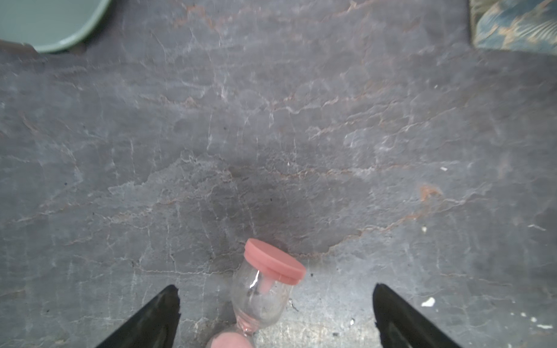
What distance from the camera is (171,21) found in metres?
0.181

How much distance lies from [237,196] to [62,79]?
0.571 ft

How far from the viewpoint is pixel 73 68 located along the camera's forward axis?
0.555ft

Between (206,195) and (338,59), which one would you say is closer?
(206,195)

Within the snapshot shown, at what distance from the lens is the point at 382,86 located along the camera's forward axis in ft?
0.612

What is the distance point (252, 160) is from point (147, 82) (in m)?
0.109

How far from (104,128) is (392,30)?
0.269 meters

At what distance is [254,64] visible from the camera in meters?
0.181

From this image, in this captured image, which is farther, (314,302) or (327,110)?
(327,110)

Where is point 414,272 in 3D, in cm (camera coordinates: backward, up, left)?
(-16.5, -7.5, -11.0)

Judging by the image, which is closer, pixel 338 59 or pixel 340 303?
pixel 340 303

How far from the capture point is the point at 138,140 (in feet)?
0.540

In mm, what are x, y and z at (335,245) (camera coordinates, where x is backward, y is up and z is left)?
(-164, -54, -46)

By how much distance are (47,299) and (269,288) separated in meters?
0.168

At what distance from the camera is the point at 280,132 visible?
0.174 metres

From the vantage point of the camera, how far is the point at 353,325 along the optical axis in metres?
0.156

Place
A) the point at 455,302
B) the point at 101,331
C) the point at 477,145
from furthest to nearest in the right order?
the point at 477,145 → the point at 455,302 → the point at 101,331

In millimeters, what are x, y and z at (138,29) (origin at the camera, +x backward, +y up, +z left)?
(-178, 119, 123)

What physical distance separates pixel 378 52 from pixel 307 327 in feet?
0.756

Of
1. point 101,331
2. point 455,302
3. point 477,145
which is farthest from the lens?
point 477,145

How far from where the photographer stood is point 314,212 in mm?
166

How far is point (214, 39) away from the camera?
0.596 ft
